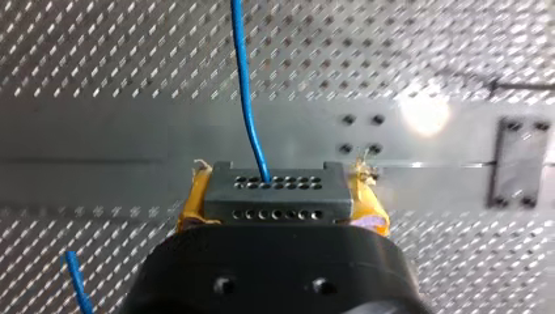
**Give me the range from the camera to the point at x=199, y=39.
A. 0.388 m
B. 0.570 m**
A

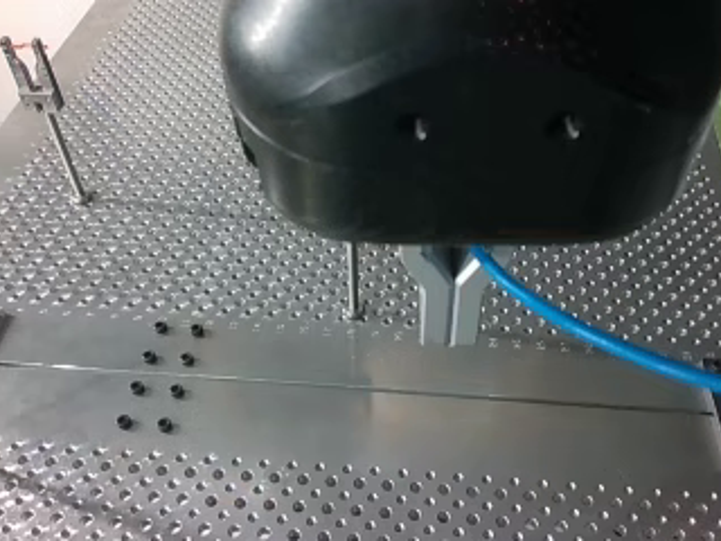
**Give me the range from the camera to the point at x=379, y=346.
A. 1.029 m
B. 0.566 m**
B

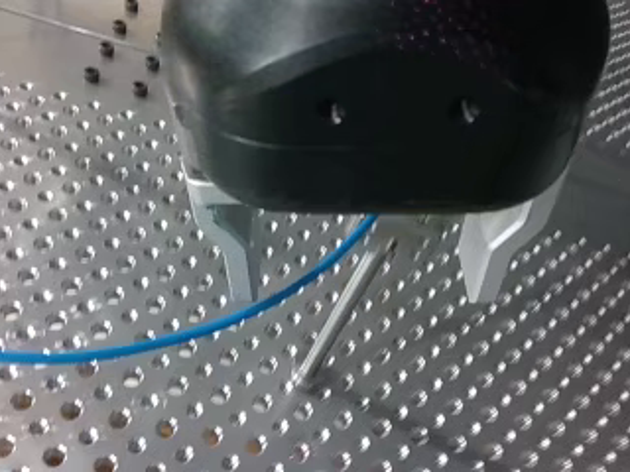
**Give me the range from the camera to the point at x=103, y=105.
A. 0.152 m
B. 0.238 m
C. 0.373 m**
C

